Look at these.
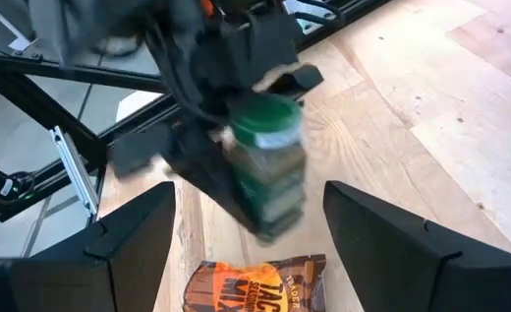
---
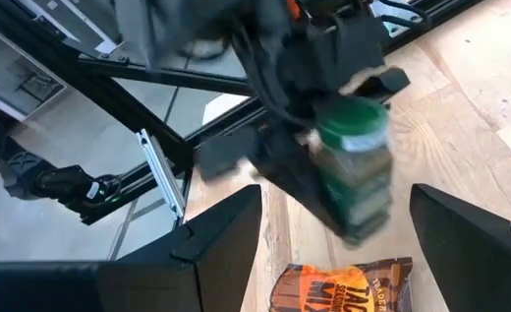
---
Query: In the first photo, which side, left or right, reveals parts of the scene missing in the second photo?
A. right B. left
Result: A
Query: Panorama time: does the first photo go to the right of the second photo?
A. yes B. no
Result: A
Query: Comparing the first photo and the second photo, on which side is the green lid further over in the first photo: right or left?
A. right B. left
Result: B
